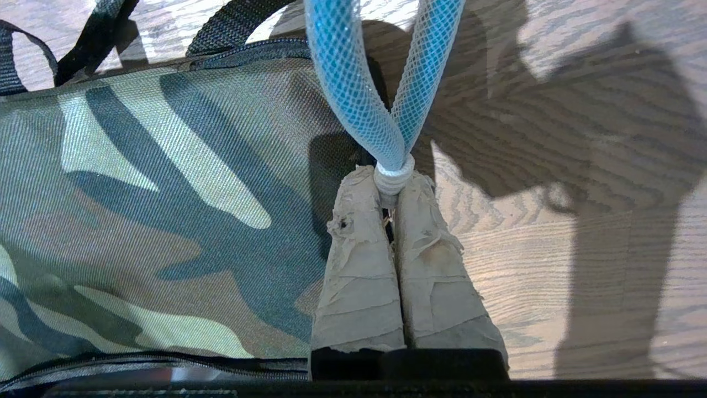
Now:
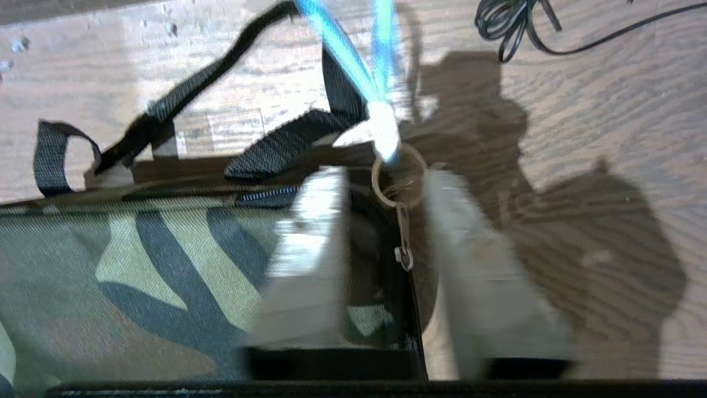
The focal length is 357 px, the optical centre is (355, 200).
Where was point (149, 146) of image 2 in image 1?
[114, 52]
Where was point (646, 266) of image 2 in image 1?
[655, 127]
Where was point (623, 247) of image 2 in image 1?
[631, 110]
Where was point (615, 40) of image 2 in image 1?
out of view
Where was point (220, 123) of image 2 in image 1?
[179, 15]
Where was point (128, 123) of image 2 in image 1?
[81, 28]
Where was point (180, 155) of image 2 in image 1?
[149, 58]
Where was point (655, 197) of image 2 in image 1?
[670, 45]
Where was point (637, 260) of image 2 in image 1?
[645, 122]
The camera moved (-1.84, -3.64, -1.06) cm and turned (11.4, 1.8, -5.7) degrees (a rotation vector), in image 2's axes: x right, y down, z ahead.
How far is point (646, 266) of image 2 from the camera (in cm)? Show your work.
Match in image 1: (655, 127)
Lens distortion: small
Corrected for the turn = (655, 127) rotated by (-11.4, -1.8, 5.7) degrees = (635, 228)
Shift in y = 228 - 266 = -38 px
Pixels from centre = 228 - 200 = 28 px
Depth = (focal length · move down - pixels from centre · move ahead) / shift = (357 · (-3.64) - 28 · (-1.06)) / (-38) = (-1299.48 - (-29.68)) / (-38) = -1269.8 / (-38) = 33.4 cm
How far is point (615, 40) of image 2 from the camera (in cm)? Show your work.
Match in image 1: out of view, so can't triangulate
Depth ≈ 27.4 cm
